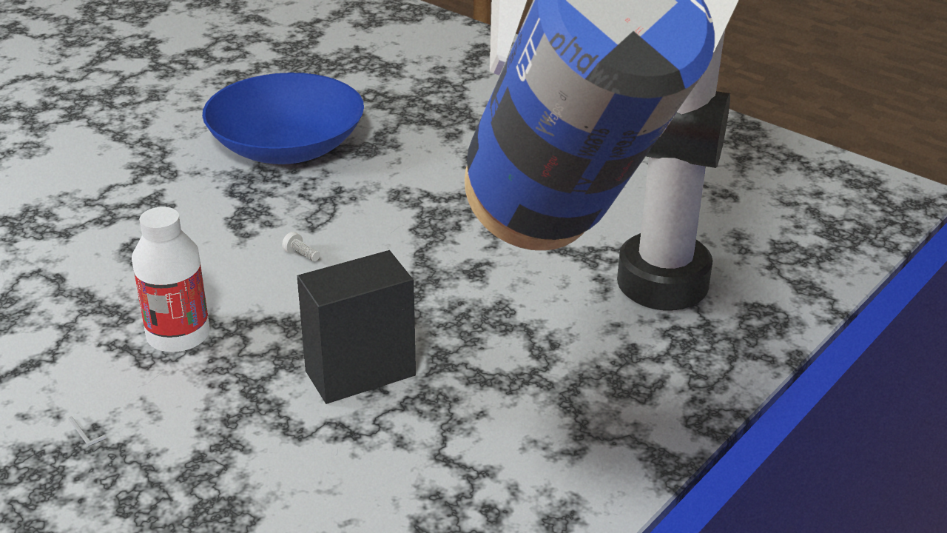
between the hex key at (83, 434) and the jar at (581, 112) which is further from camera the hex key
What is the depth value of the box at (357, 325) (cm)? ~92.4 cm
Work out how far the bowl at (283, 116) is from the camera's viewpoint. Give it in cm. ~131.6 cm
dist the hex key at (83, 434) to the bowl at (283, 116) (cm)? ~49.7 cm
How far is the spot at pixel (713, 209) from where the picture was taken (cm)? ~118.7 cm
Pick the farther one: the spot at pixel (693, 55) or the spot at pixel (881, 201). the spot at pixel (881, 201)
